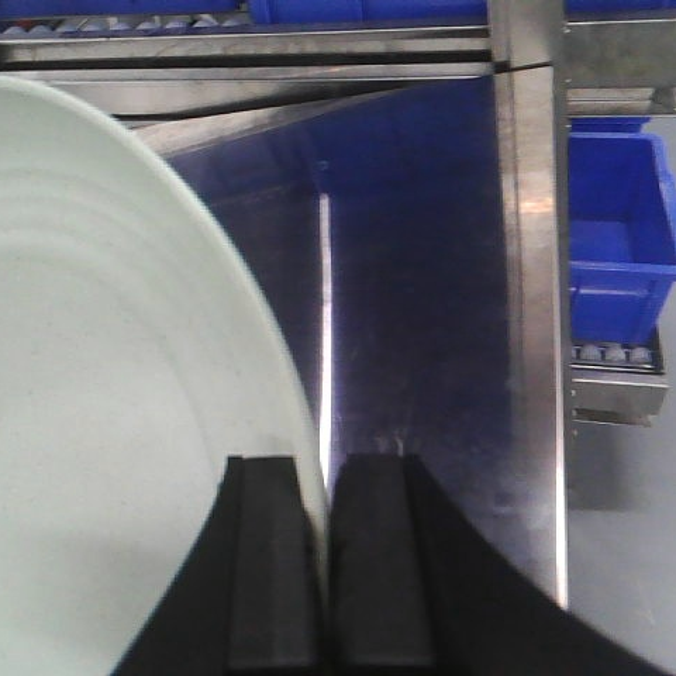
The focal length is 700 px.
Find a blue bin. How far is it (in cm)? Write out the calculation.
Location: (628, 245)
Edge pixels: (628, 133), (631, 342)
Span in pixels = sqrt((631 - 628)**2 + (342 - 133)**2) = 209 px
Real span ~ 31.2 cm
Distance = focal length * real span / span in pixels = 700 * 31.2 / 209 = 104.5 cm
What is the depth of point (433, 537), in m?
0.087
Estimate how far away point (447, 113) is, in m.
0.567
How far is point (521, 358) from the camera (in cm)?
39.1
